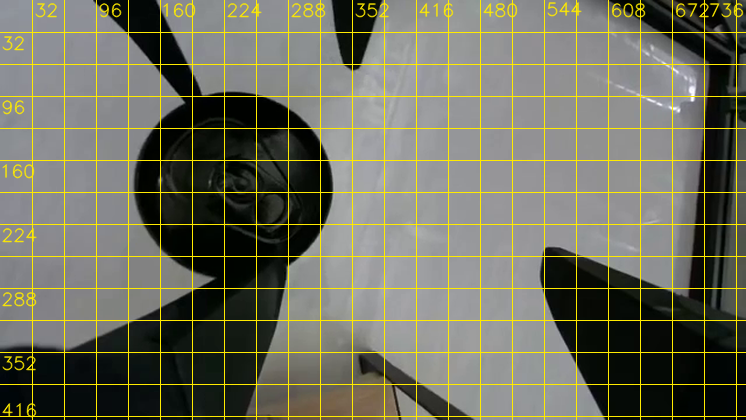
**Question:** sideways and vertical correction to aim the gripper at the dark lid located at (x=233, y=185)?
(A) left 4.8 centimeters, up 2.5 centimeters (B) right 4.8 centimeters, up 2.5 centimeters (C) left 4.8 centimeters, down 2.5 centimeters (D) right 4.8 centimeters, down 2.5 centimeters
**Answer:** A

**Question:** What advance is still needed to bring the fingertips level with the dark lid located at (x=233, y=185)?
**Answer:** 0.6 centimeters

